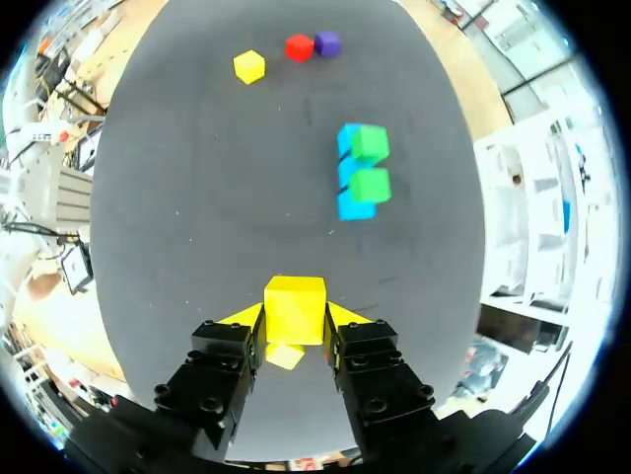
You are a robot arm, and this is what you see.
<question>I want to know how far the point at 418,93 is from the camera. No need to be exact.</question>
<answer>265mm</answer>
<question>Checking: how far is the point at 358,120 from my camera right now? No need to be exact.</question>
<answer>246mm</answer>
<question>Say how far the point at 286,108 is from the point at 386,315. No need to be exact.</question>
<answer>304mm</answer>
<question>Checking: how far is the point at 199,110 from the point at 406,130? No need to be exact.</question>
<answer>292mm</answer>
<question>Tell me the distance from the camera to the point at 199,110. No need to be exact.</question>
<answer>214mm</answer>
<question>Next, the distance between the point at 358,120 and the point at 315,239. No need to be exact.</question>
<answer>169mm</answer>
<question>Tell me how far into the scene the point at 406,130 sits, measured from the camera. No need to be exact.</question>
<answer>258mm</answer>
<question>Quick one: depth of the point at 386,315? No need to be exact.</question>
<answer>252mm</answer>
